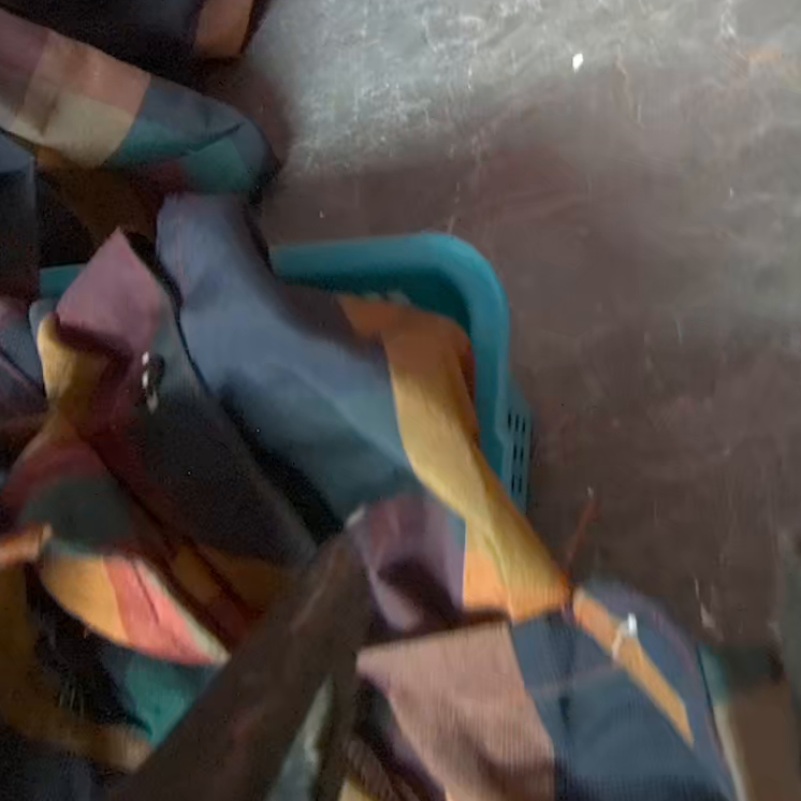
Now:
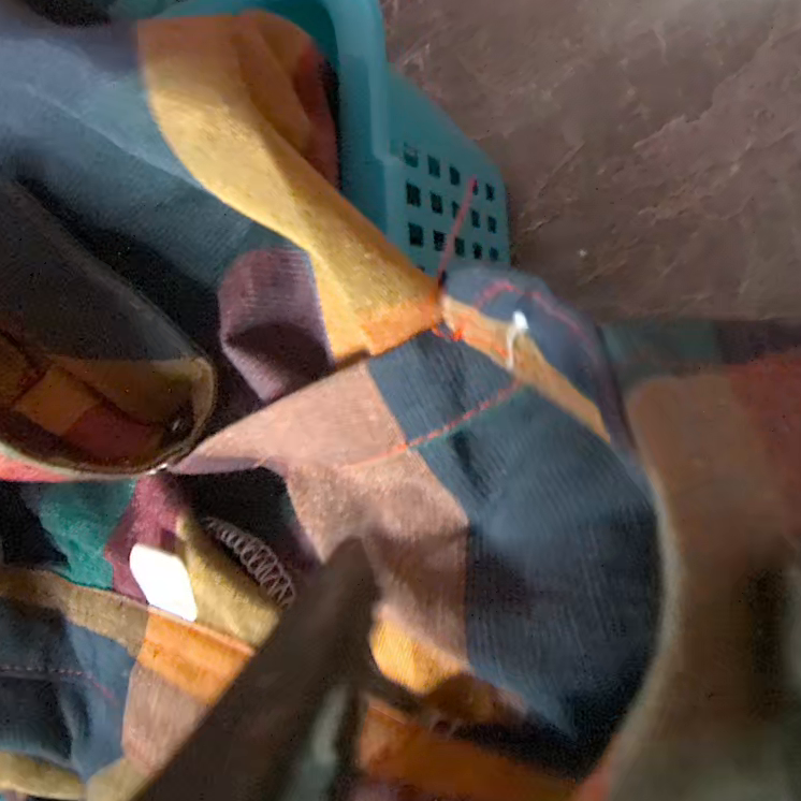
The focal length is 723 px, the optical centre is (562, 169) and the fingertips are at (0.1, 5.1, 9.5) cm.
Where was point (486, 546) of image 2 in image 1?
[569, 783]
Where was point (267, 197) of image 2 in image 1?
[469, 494]
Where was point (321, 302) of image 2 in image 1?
[463, 560]
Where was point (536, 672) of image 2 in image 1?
out of view
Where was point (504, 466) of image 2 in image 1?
[590, 723]
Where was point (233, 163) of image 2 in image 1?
[448, 467]
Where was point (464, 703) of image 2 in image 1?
out of view
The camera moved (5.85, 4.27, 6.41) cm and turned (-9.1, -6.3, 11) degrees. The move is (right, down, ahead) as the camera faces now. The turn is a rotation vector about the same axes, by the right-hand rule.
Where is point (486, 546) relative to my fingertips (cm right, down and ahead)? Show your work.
In image 1: (569, 783)
Lens distortion: small
Without the rotation = (569, 783) rotated by (9.1, 6.3, -11) degrees = (740, 597)
Shift in x = 740 - 486 = 254 px
Pixels from centre = 740 - 562 = 178 px
Depth = (focal length * move right - pixels from centre * move ahead) / shift = (723 * 5.85 - 178 * 6.41) / 254 = (4229.55 - 1140.98) / 254 = 3088.57 / 254 = 12.2 cm
Right of the camera ~ -1.3 cm
Down from the camera ~ 5.9 cm
From the fingertips = (right, down, depth) - fingertips = (-1.3, 5.9, 12.2) - (0.1, 5.1, 9.5) = (-1.4, 0.8, 2.7) cm
Between the fingers? no
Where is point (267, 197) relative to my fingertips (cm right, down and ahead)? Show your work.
In image 1: (469, 494)
Lens distortion: small
Without the rotation = (469, 494) rotated by (9.1, 6.3, -11) degrees = (601, 367)
Shift in x = 601 - 267 = 334 px
Pixels from centre = 601 - 562 = 39 px
Depth = (focal length * move right - pixels from centre * move ahead) / shift = (723 * 5.85 - 39 * 6.41) / 334 = (4229.55 - 249.99) / 334 = 3979.56 / 334 = 11.9 cm
Right of the camera = (x - centre x) * depth / focal length = (267 - 562) * 11.9 / 723 = -4.9 cm
Down from the camera = (y - centre y) * depth / focal length = (197 - 169) * 11.9 / 723 = 0.5 cm
From the fingertips = (right, down, depth) - fingertips = (-4.9, 0.5, 11.9) - (0.1, 5.1, 9.5) = (-5.0, -4.6, 2.4) cm
Between the fingers? no
